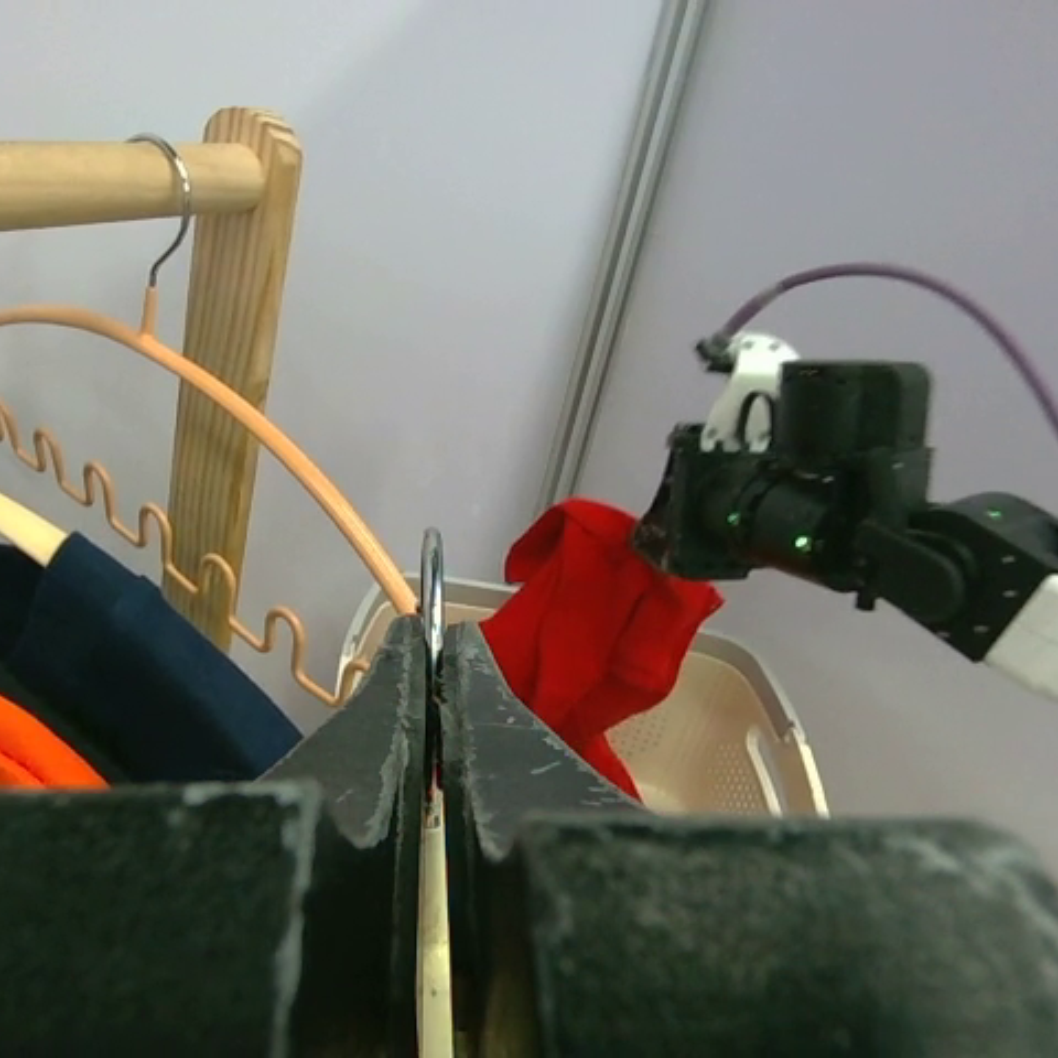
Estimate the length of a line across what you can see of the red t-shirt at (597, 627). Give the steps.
Physical size ≈ 17.3 cm
Endpoints: (509, 551), (671, 692)
Size in the image = √((671 − 509)² + (692 − 551)²) = 215 px
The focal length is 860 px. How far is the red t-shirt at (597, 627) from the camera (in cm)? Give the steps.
Distance from the camera = focal length × physical size / size in the image = 860 × 17.3 / 215 = 69.2 cm
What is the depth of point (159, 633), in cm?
23.8
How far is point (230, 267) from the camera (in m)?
0.409
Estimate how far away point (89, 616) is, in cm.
23.6
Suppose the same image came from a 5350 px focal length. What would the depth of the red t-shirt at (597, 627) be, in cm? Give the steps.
Distance from the camera = focal length × physical size / size in the image = 5350 × 17.3 / 215 = 430.5 cm
